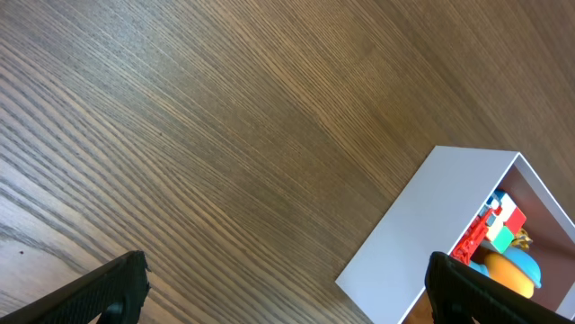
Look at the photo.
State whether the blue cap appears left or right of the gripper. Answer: Right.
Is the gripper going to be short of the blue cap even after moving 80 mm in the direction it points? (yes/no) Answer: Yes.
